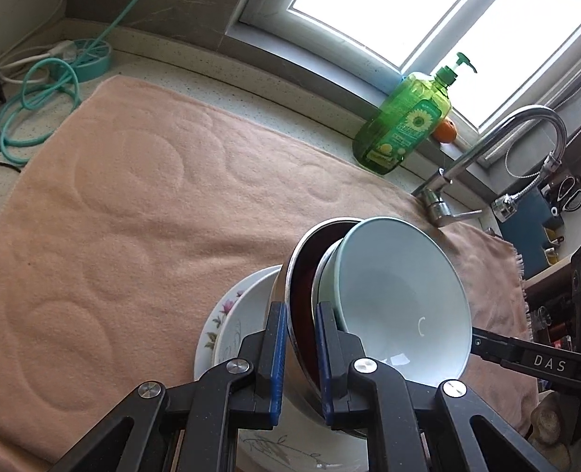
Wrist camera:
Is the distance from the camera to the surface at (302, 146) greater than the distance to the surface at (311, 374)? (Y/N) Y
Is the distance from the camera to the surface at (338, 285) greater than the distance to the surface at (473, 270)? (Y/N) N
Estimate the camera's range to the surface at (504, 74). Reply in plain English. As far as I can tell, the surface at (504, 74) is 21.1 inches from the camera.
